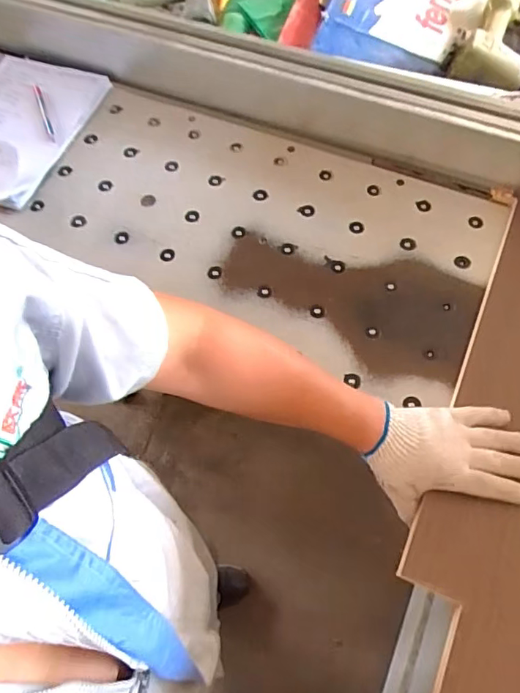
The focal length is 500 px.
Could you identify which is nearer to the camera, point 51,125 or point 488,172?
point 488,172

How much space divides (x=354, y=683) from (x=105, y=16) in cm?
157.0

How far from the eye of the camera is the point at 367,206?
2.486ft

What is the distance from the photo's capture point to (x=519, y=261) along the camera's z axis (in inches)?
27.89

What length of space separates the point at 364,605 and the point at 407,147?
120.8 centimetres

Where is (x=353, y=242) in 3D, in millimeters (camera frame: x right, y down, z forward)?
(135, -151, 732)

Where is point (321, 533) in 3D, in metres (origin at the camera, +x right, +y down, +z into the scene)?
(0.185, 0.559, 1.505)

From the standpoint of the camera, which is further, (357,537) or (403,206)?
(357,537)

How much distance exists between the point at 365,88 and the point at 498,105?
19.0 centimetres

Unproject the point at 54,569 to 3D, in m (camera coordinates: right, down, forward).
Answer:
(-0.105, 0.114, 0.259)

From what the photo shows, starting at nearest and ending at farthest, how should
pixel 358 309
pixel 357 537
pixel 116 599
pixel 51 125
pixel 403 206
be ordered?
1. pixel 116 599
2. pixel 358 309
3. pixel 403 206
4. pixel 51 125
5. pixel 357 537

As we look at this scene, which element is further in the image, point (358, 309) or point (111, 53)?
point (111, 53)

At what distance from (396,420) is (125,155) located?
1.972 feet

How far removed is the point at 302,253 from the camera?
2.374 feet

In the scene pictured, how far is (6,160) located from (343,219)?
1.716 feet

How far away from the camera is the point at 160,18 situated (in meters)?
0.793

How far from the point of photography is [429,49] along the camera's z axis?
98.4cm

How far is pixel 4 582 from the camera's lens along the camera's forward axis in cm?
23.5

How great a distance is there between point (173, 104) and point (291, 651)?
4.486 ft

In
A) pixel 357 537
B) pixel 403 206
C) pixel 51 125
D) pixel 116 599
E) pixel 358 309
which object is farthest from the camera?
pixel 357 537

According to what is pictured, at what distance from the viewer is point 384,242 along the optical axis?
726 millimetres

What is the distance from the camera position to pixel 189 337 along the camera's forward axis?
0.462 m

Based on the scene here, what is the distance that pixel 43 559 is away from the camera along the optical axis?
25.8 cm
